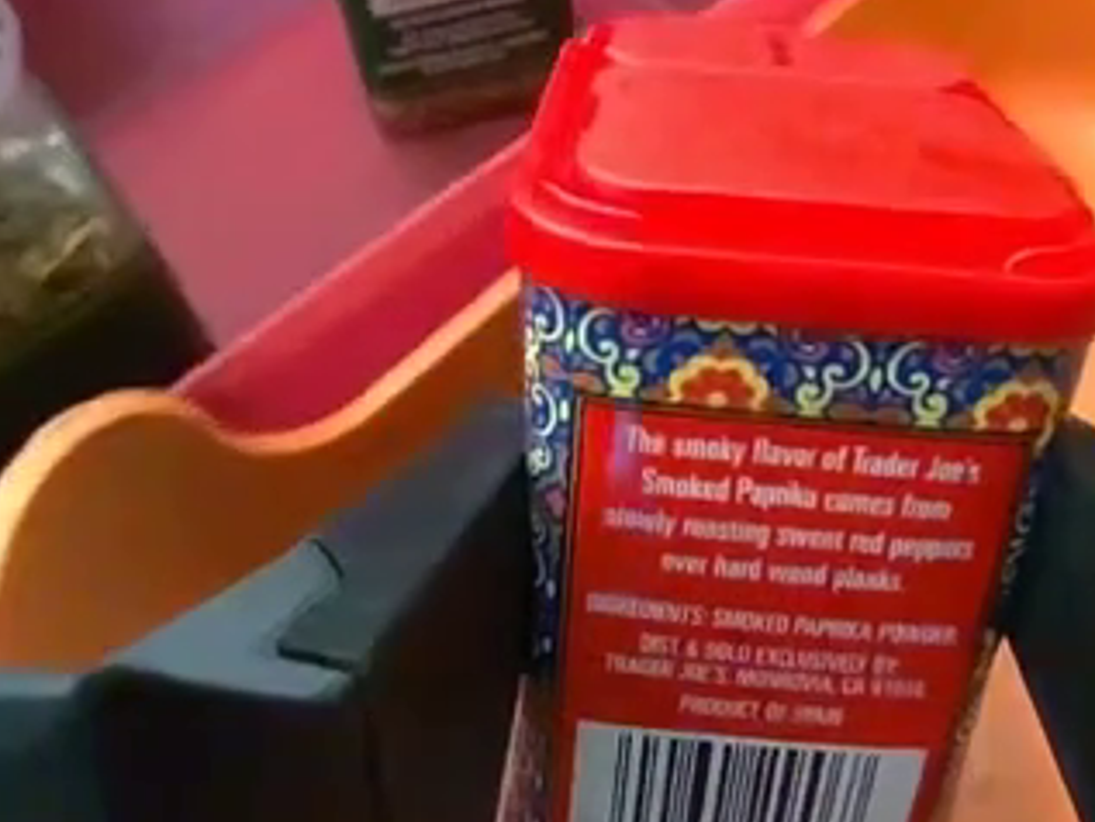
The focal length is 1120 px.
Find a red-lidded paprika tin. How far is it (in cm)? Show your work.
Position in the image: (799, 454)
Endpoints: (530, 438), (1041, 451)
Size in the image = √((1041 - 530)² + (451 - 438)²) = 511 px
Real size ≈ 3.8 cm
Distance = focal length × real size / size in the image = 1120 × 3.8 / 511 = 8.3 cm
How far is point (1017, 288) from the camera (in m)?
0.076
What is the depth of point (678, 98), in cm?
9.5
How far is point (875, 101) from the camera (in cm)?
9.8
